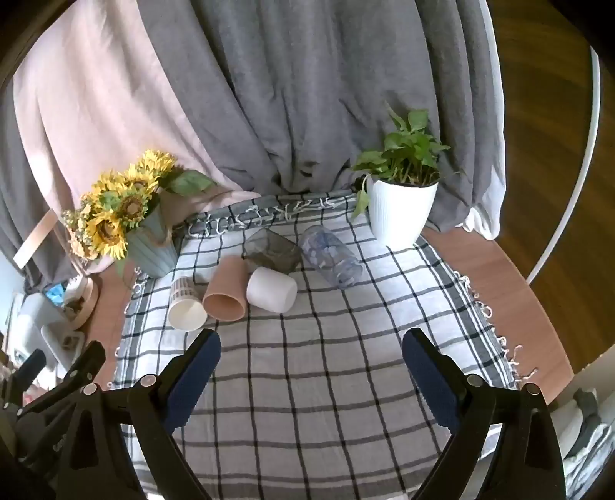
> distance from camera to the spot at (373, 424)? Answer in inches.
10.1 inches
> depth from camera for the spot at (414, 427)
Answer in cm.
24.2 centimetres
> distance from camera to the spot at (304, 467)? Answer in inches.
8.8 inches
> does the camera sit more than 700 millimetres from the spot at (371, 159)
no
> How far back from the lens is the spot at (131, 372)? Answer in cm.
32.2 centimetres
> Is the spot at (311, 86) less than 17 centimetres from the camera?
no
